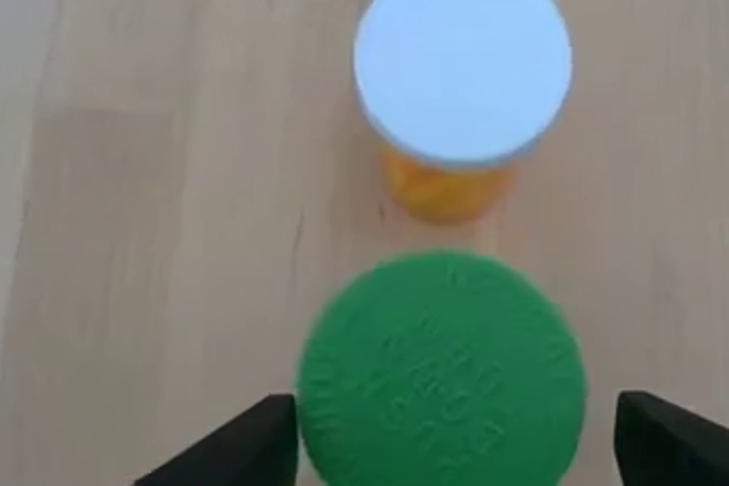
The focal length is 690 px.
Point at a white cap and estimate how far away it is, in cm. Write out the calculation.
Location: (461, 37)
Opposite edges: (354, 61), (570, 61)
Size in pixels = 570 − 354 = 216 px
Real size ≈ 4.2 cm
Depth = focal length × real size ÷ size in pixels = 690 × 4.2 ÷ 216 = 13.4 cm
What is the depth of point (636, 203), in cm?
19.9
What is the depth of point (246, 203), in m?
0.200
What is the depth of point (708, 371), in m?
0.191
